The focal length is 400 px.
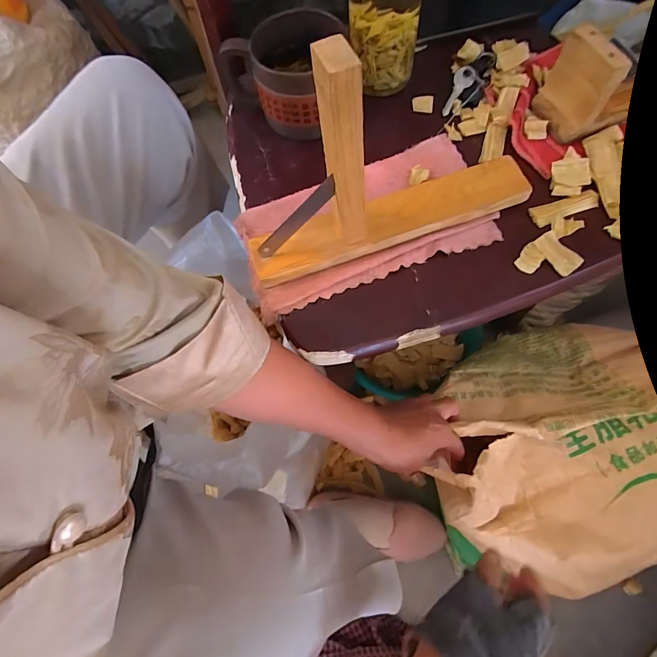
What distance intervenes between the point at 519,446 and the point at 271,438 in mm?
318

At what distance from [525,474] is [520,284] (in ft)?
0.958

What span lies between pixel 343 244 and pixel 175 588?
292 millimetres

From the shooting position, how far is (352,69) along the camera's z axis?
0.704 ft

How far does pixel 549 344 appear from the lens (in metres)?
0.590

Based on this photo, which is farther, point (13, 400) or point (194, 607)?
point (194, 607)

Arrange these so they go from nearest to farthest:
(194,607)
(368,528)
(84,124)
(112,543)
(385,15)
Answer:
(112,543)
(194,607)
(385,15)
(84,124)
(368,528)

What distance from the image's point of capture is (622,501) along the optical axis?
495 mm

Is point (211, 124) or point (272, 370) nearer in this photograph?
point (272, 370)

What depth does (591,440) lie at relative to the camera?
20.57 inches

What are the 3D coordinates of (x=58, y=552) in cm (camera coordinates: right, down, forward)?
(-10.6, 8.8, 15.4)

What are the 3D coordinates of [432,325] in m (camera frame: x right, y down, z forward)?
(0.091, -0.002, 0.346)

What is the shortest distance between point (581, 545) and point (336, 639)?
380mm

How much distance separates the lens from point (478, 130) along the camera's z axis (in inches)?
16.44

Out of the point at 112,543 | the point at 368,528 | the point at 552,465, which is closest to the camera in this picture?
the point at 112,543

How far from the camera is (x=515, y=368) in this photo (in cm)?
54.9

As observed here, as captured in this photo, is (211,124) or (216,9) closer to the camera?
(216,9)

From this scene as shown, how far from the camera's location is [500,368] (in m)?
0.546

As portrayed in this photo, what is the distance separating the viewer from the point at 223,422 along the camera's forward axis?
2.266ft

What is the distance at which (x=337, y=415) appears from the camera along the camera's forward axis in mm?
346

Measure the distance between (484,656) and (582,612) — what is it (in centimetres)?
53.7

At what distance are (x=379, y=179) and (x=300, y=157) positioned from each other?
0.093 m

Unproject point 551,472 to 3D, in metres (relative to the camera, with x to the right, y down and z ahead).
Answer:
(0.286, 0.185, 0.508)
